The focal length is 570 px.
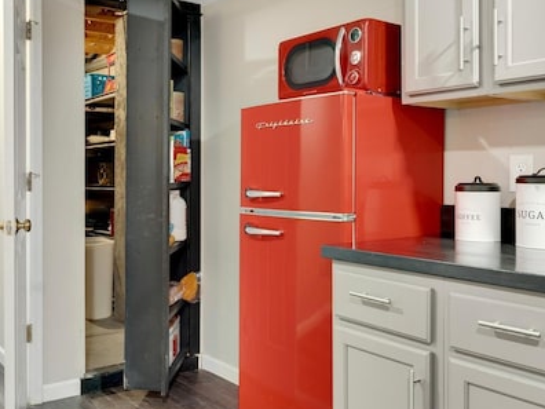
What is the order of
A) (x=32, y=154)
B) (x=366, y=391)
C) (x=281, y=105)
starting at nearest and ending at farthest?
(x=366, y=391), (x=281, y=105), (x=32, y=154)

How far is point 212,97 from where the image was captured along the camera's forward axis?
10.9 ft

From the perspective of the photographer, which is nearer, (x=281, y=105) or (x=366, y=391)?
(x=366, y=391)

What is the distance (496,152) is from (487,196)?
21 centimetres

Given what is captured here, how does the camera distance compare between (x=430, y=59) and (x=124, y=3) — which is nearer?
(x=430, y=59)

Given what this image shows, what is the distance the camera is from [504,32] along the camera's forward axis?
1.75 metres

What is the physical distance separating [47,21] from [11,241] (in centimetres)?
134

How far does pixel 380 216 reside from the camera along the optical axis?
207 cm

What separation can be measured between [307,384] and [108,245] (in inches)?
91.1

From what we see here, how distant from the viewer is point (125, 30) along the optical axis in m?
3.03

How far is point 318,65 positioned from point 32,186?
161 centimetres

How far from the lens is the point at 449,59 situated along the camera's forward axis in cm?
191

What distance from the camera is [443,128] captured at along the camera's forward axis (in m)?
2.30

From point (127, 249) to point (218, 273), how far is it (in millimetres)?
583

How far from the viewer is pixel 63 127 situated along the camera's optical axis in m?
2.94

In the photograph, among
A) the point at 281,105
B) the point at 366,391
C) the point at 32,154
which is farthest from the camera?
the point at 32,154

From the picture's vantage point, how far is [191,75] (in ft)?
11.0

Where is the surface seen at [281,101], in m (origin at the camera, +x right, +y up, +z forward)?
(0.03, 0.41, 2.24)

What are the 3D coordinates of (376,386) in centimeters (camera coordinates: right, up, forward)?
(31, -54, 178)

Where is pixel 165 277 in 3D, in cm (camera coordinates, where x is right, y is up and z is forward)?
(-56, -38, 297)

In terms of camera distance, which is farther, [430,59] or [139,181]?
[139,181]

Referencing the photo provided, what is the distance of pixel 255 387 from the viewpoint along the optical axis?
7.60ft

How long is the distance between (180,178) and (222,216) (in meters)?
0.33
